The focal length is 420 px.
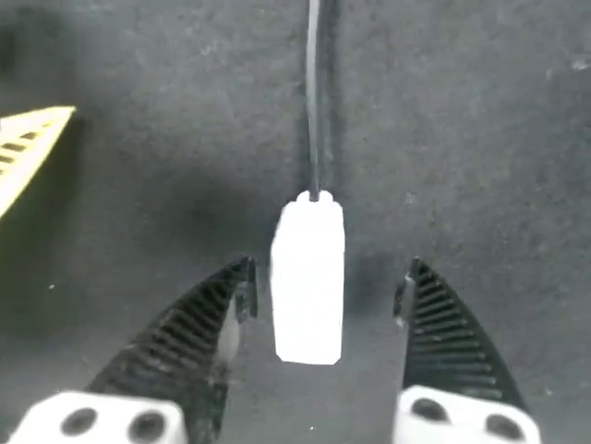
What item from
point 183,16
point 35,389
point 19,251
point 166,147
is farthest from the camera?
point 35,389

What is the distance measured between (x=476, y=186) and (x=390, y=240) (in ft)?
0.11

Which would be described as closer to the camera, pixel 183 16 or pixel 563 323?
pixel 183 16

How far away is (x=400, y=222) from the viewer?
146 millimetres

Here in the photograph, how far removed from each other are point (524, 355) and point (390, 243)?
83mm

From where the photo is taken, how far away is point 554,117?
125 millimetres

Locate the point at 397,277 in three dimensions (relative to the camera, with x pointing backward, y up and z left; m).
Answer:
(-0.159, -0.023, -0.040)

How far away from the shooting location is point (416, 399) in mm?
76

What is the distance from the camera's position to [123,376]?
0.265ft

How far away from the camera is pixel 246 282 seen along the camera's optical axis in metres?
0.12

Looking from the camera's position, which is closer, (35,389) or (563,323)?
(563,323)

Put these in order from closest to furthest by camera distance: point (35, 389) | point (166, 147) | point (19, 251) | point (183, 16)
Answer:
1. point (183, 16)
2. point (166, 147)
3. point (19, 251)
4. point (35, 389)

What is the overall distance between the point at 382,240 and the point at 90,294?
0.12m

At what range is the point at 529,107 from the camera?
0.12 metres

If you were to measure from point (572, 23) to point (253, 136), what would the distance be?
0.09 metres

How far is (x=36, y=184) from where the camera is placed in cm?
14.6

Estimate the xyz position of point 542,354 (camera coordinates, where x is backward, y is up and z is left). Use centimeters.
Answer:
(-17.6, -5.8, -10.5)

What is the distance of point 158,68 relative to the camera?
12.3cm

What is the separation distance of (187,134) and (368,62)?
5.9cm

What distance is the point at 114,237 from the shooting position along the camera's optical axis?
0.509ft

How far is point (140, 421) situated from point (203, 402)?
0.01m

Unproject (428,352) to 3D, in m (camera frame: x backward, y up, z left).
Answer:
(-0.093, -0.030, -0.030)

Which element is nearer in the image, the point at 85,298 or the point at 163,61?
the point at 163,61
